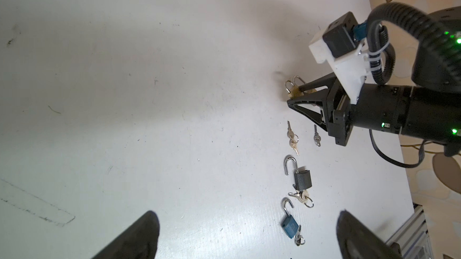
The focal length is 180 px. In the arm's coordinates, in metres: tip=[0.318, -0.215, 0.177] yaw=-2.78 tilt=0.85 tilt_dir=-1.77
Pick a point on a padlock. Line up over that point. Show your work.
Padlock: at (290, 227)
Going straight down, the gripper lands at: (182, 188)
Offset right in the image ≈ 0.173 m
Offset up in the image ≈ -0.068 m
Image right, in the arm's axes = (cos(yaw), sin(yaw)) = (cos(-2.78), sin(-2.78)) = (-0.935, -0.354)
Image up, in the arm's axes = (-sin(yaw), cos(yaw)) = (0.354, -0.935)
Move = offset right · image right + offset up · image up = 0.173 · (-0.935, -0.354) + (-0.068) · (0.354, -0.935) = (-0.186, 0.002) m
Goal = tip + move = (0.318, -0.215) + (-0.186, 0.002) = (0.132, -0.213) m
Distance to move = √((-0.186)² + 0.002²) = 0.186 m
Lined up already (within 0.02 m)? 0.186 ≥ 0.02, so no
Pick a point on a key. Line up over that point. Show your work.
Key: at (317, 137)
Going straight down, the gripper lands at: (182, 188)
Offset right in the image ≈ 0.258 m
Offset up in the image ≈ 0.077 m
Image right, in the arm's axes = (cos(yaw), sin(yaw)) = (cos(-2.78), sin(-2.78)) = (-0.935, -0.354)
Image up, in the arm's axes = (-sin(yaw), cos(yaw)) = (0.354, -0.935)
Move = offset right · image right + offset up · image up = 0.258 · (-0.935, -0.354) + 0.077 · (0.354, -0.935) = (-0.214, -0.163) m
Goal = tip + move = (0.318, -0.215) + (-0.214, -0.163) = (0.104, -0.378) m
Distance to move = √((-0.214)² + (-0.163)²) = 0.269 m
Lined up already (within 0.02 m)? 0.269 ≥ 0.02, so no
